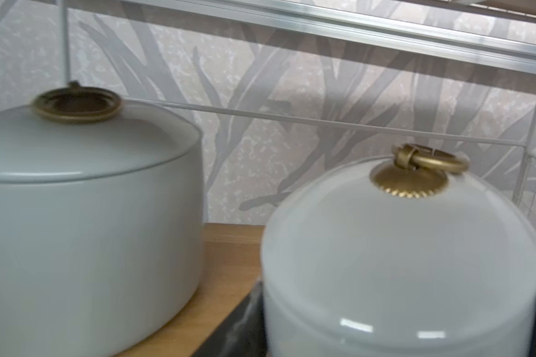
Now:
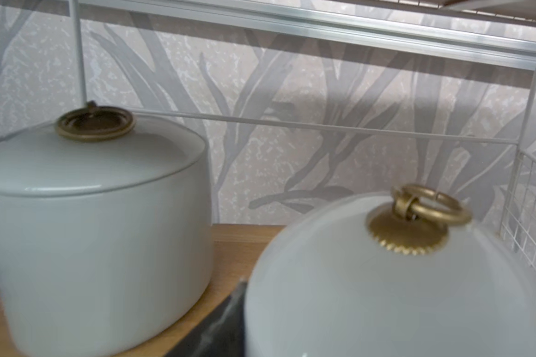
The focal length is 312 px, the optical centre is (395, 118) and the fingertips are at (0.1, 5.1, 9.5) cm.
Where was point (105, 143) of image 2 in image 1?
[89, 126]
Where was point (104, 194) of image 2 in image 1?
[88, 181]
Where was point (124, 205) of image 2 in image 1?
[110, 195]
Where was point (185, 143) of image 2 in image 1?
[178, 132]
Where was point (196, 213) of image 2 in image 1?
[188, 208]
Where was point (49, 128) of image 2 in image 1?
[25, 109]
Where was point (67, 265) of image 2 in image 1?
[42, 261]
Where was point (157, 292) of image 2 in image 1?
[145, 294]
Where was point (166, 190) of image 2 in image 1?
[156, 180]
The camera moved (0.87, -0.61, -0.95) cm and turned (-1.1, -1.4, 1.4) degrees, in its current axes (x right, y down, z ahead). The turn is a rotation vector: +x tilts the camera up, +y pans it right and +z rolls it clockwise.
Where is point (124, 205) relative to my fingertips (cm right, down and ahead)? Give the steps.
Same point in image 1: (110, 195)
Lens distortion: small, but non-square pixels can throw off triangulation
Depth: about 12.0 cm
Right of the camera: about -10.4 cm
Down from the camera: about 3.1 cm
Offset = (right, down, depth) - fingertips = (-10.4, 3.1, 12.0) - (0.1, 5.1, 9.5) = (-10.5, -2.0, 2.5) cm
If I closed now, would that point be between the fingertips? no
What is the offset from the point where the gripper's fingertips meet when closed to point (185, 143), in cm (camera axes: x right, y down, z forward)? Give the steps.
Same point in image 1: (178, 132)
Lens distortion: small
With the camera's turn undone = (178, 132) rotated by (1.1, 1.4, -1.4) degrees = (190, 131)
Disparity in y = 131 - 143 = -12 px
Pixels from centre = 131 - 118 = 13 px
Depth = (focal length * move down - pixels from centre * move ahead) / disparity = (312 * (-0.61) - 13 * (-0.95)) / (-12) = (-190.32 - (-12.35)) / (-12) = -177.97 / (-12) = 14.8 cm
Right of the camera = (x - centre x) * depth / focal length = (185 - 395) * 14.8 / 312 = -10.0 cm
Down from the camera = (y - centre y) * depth / focal length = (143 - 118) * 14.8 / 312 = 1.2 cm
Offset = (right, down, depth) - fingertips = (-10.0, 1.2, 14.8) - (0.1, 5.1, 9.5) = (-10.1, -3.9, 5.3) cm
If I closed now, would that point be between the fingertips? no
